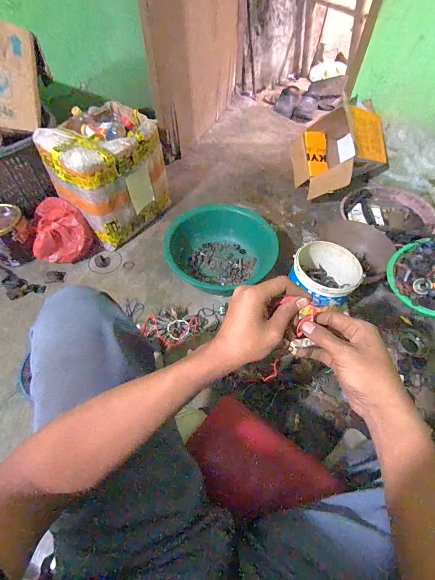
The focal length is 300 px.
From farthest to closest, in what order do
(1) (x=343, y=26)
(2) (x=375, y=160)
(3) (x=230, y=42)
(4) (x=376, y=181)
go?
(1) (x=343, y=26) → (3) (x=230, y=42) → (4) (x=376, y=181) → (2) (x=375, y=160)

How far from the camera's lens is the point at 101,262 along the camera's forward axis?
104.4 centimetres

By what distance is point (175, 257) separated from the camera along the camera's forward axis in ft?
3.363

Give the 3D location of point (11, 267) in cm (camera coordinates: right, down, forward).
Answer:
(-66.8, -7.4, 98.2)

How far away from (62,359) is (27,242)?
2.612 feet

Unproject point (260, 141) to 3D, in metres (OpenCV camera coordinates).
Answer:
(0.212, -0.728, 1.488)

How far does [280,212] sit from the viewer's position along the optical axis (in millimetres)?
1190

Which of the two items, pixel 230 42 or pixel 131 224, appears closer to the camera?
pixel 131 224

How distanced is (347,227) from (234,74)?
1110 mm

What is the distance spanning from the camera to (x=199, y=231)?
3.468ft

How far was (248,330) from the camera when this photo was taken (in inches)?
13.52

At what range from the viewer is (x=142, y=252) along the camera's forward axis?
107.7 cm

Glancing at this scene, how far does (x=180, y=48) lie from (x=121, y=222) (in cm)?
71.8

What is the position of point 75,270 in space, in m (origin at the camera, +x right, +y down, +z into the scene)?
(-0.475, -0.067, 1.016)

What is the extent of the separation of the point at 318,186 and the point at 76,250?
907 mm

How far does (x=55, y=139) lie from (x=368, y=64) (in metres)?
1.115

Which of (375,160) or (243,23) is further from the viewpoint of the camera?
(243,23)

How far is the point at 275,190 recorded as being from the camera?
1.300 meters

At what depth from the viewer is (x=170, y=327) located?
2.896ft

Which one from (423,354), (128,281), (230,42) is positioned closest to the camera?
(423,354)

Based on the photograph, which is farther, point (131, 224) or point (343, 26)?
point (343, 26)

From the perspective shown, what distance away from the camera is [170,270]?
1018 mm

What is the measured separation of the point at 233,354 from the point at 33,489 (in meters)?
0.222
